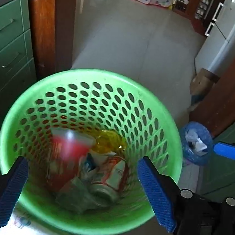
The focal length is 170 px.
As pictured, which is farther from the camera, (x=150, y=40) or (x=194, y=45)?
(x=194, y=45)

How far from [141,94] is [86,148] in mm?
142

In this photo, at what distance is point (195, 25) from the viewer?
2.987m

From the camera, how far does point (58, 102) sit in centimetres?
31.5

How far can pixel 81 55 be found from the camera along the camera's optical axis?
152.6 centimetres

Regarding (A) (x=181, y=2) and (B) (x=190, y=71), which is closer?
(B) (x=190, y=71)

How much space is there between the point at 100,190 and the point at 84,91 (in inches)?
7.53

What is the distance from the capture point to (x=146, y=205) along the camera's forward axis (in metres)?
0.212

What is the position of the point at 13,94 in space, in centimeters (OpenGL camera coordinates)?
(-61.0, 14.1, -88.4)

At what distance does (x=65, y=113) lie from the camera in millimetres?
352

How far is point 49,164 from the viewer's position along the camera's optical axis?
29.4cm

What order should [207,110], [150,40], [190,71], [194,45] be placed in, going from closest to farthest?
1. [207,110]
2. [190,71]
3. [150,40]
4. [194,45]

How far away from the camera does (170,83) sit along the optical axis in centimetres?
161.2

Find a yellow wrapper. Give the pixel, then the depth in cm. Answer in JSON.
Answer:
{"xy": [110, 141], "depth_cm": 41.9}

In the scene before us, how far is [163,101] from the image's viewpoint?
144.5cm

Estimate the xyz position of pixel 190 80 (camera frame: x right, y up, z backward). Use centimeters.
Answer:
(81.0, 38.8, -173.6)

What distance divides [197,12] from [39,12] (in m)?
3.684

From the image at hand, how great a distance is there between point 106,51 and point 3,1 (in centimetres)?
123.5
